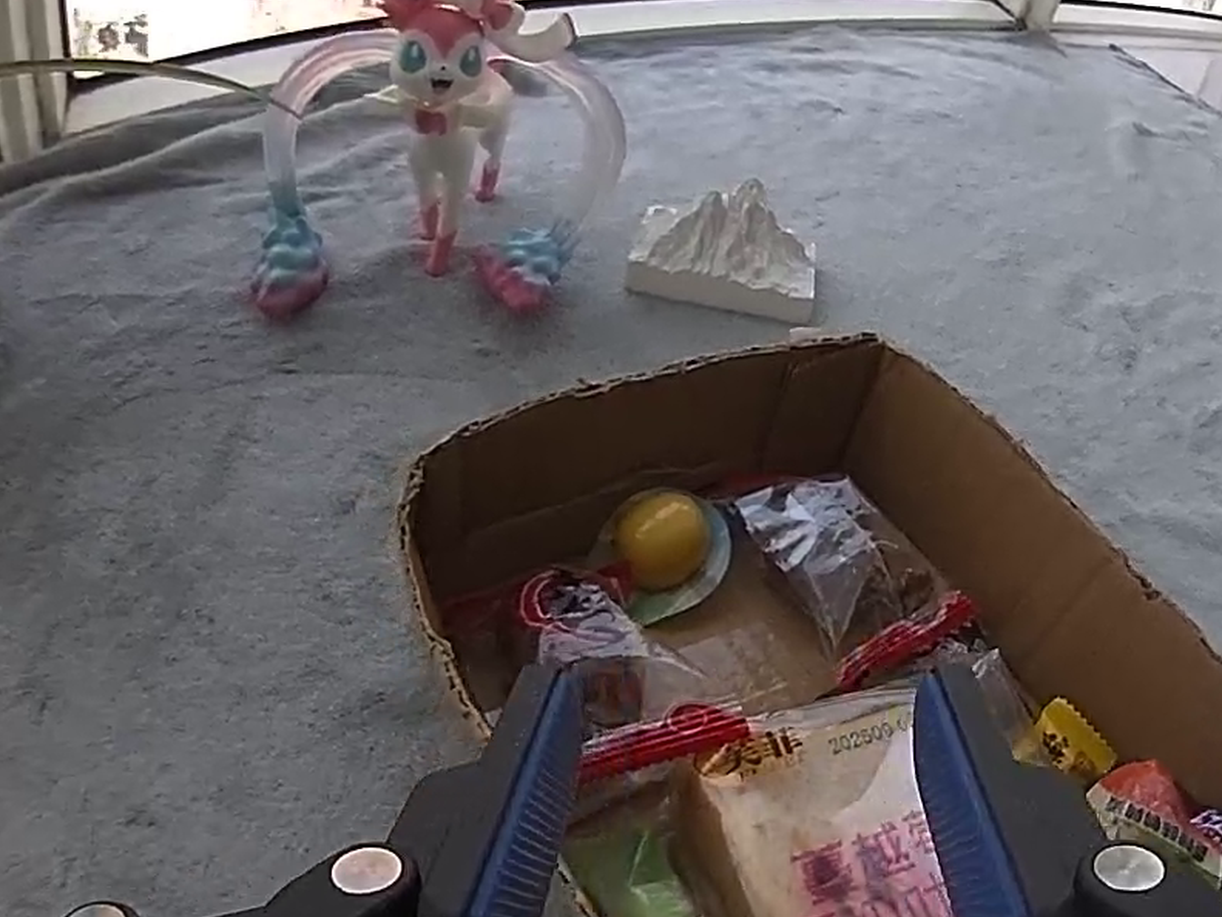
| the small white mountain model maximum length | 0.080m. |
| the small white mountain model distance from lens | 0.405m. |
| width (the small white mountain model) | 0.056m. |
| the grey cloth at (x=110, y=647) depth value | 0.230m. |
